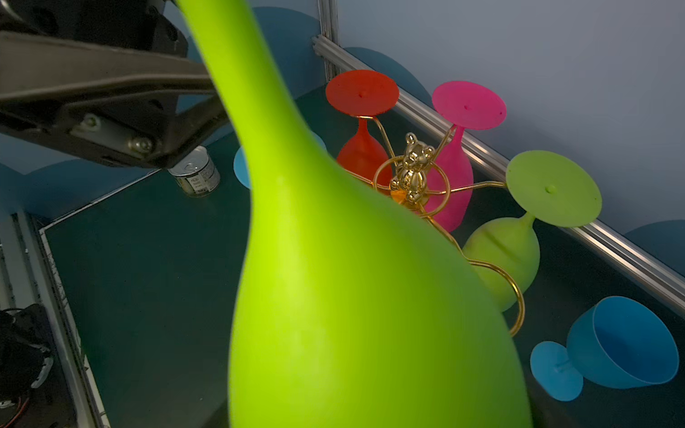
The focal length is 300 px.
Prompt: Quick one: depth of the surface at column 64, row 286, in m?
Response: About 0.569m.

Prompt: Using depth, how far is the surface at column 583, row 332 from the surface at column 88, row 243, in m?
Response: About 0.785m.

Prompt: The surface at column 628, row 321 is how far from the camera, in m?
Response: About 0.323m.

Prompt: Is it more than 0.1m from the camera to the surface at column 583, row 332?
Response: Yes.

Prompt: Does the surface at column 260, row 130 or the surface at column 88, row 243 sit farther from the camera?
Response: The surface at column 88, row 243.

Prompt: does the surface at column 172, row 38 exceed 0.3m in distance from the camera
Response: No.

